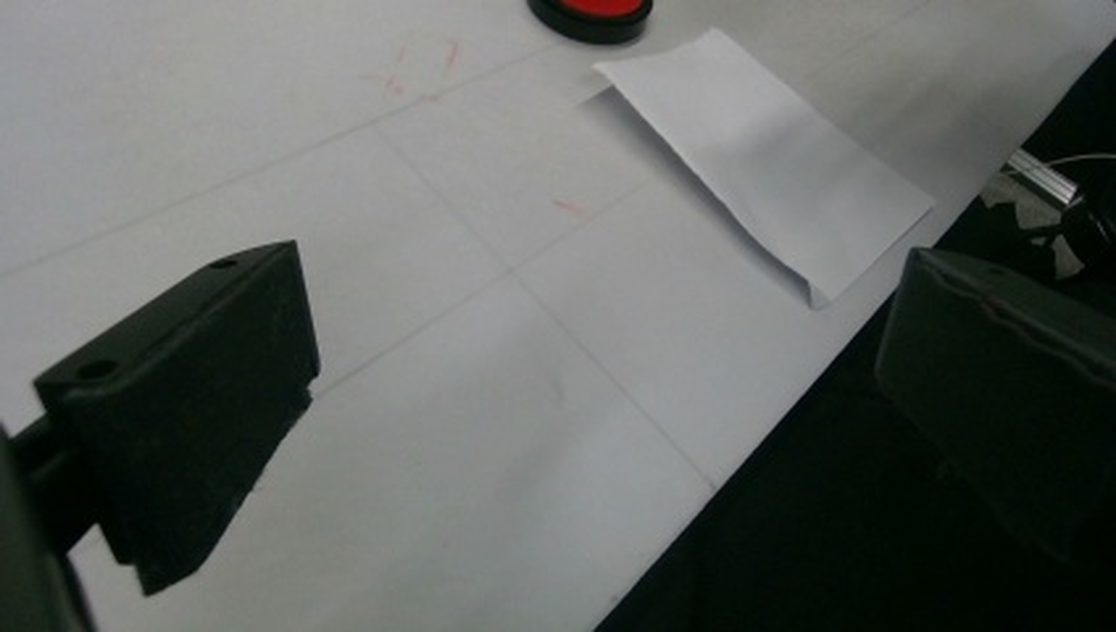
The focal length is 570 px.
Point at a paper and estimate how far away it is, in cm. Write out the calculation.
Pixel: (764, 159)
Edge pixels: (681, 46), (877, 255)
Span in pixels = √((877 − 681)² + (255 − 46)²) = 287 px
True span ≈ 15.0 cm
Depth = focal length × true span ÷ span in pixels = 570 × 15.0 ÷ 287 = 29.8 cm
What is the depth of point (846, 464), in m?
0.22
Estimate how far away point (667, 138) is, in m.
0.26
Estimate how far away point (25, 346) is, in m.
0.17
